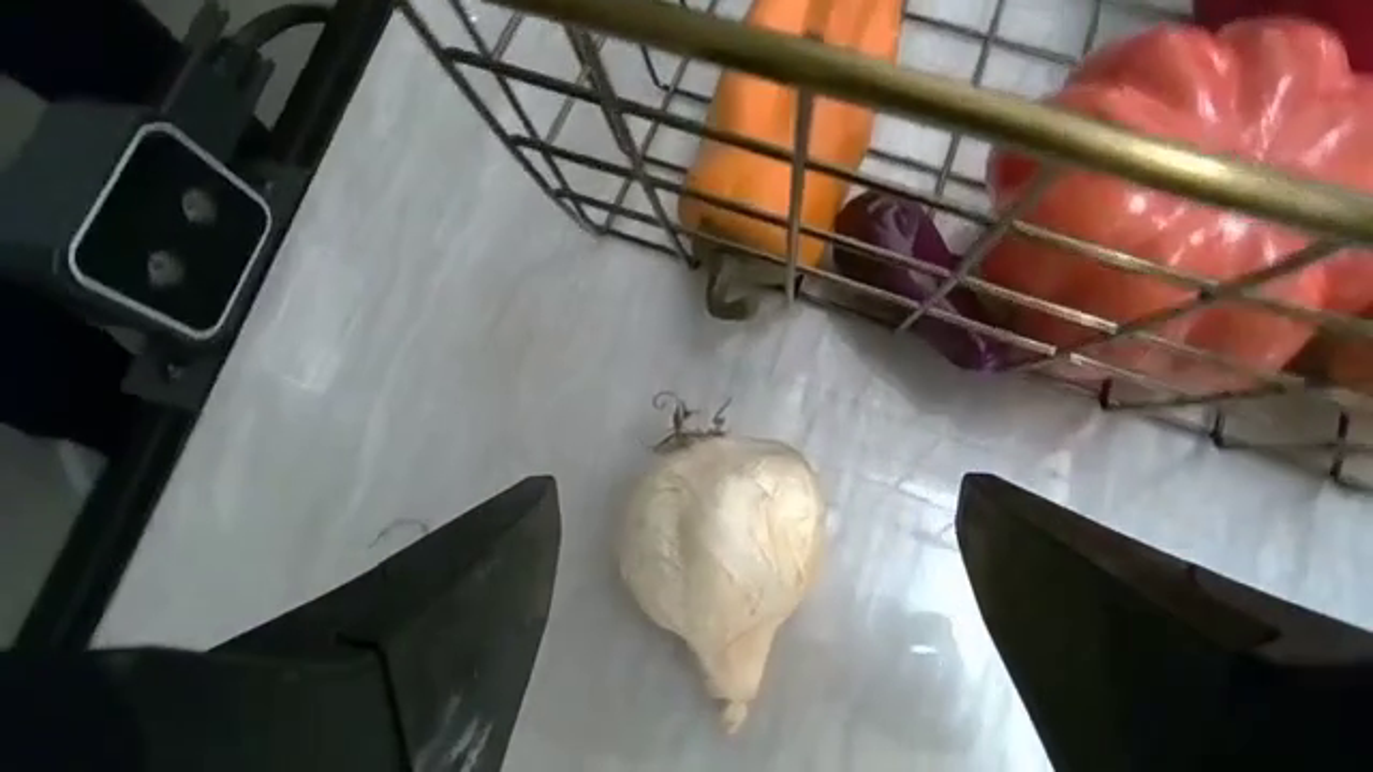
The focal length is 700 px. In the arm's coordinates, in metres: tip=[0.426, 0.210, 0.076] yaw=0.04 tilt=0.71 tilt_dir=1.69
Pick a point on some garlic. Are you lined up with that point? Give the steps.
Garlic: pixel (721, 543)
Going straight down, the gripper lands at: (752, 531)
Error right in the image ≈ -0.006 m
Error up in the image ≈ -0.002 m
Image right, in the arm's axes = (cos(yaw), sin(yaw)) = (cos(0.04), sin(0.04)) = (0.999, 0.040)
Image up, in the arm's axes = (-sin(yaw), cos(yaw)) = (-0.040, 0.999)
Move = error right × image right + error up × image up = -0.006 × (0.999, 0.040) + (-0.002) × (-0.040, 0.999) = (-0.006, -0.002) m
Goal = tip + move = (0.426, 0.210) + (-0.006, -0.002) = (0.420, 0.208) m
Length of the move = √((-0.006)² + (-0.002)²) = 0.006 m
Lined up (within 0.02 m)? 0.006 < 0.02, so yes
